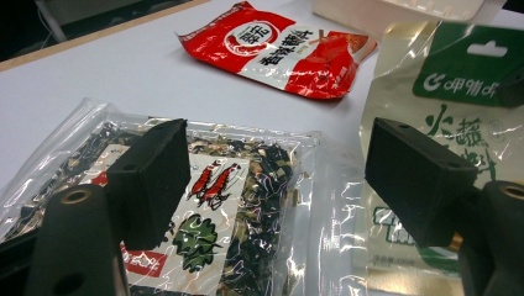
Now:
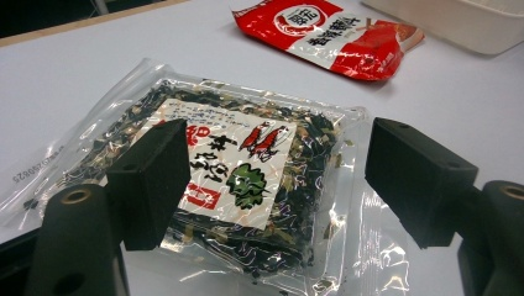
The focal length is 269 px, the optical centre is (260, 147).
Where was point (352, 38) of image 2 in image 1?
[305, 54]
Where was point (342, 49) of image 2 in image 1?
[295, 67]
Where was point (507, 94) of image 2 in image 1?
hidden
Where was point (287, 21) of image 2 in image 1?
[238, 41]
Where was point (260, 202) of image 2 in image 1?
[210, 261]
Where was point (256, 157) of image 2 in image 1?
[206, 205]
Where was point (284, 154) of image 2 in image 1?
[237, 198]
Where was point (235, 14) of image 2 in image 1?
[183, 38]
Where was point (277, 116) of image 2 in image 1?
[229, 152]
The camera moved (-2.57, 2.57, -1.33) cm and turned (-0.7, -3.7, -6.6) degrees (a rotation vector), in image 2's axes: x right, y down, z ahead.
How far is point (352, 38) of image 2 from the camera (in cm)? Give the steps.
Same point in image 1: (305, 54)
Lens distortion: small
With the camera's turn undone = (305, 54) rotated by (0.7, 3.7, 6.6) degrees = (334, 56)
Shift in x = 334 - 352 = -18 px
Pixels from centre = 334 - 260 = 74 px
Depth = (focal length * move right - pixels from centre * move ahead) / shift = (269 * (-2.57) - 74 * (-1.33)) / (-18) = (-691.33 - (-98.42)) / (-18) = -592.91 / (-18) = 32.9 cm
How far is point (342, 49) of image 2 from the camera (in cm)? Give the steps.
Same point in image 1: (295, 67)
Lens distortion: small
With the camera's turn undone = (295, 67) rotated by (0.7, 3.7, 6.6) degrees = (322, 68)
Shift in x = 322 - 342 = -20 px
Pixels from centre = 322 - 260 = 62 px
Depth = (focal length * move right - pixels from centre * move ahead) / shift = (269 * (-2.57) - 62 * (-1.33)) / (-20) = (-691.33 - (-82.46)) / (-20) = -608.87 / (-20) = 30.4 cm
